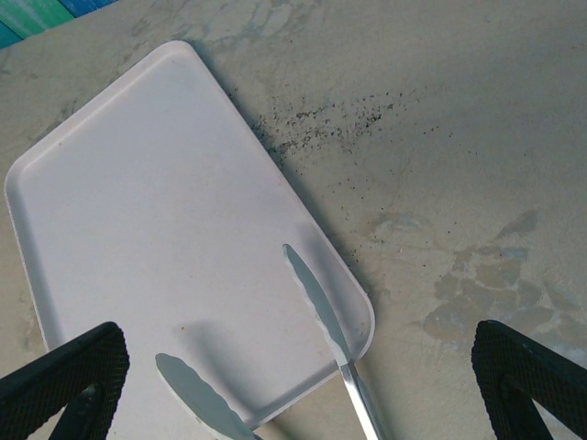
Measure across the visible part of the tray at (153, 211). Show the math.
True span: about 27.7 cm
Edges: (48, 348), (286, 183)
Span in the image = sqrt((286 - 48)^2 + (348 - 183)^2) = 290 px
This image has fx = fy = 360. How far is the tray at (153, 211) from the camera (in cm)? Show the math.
Depth = focal length * true span / span in the image = 360 * 27.7 / 290 = 34.4 cm
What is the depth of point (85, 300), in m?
0.343
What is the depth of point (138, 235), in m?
0.347
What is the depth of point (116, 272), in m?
0.342
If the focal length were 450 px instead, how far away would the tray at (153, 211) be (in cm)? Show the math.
Depth = focal length * true span / span in the image = 450 * 27.7 / 290 = 43.0 cm
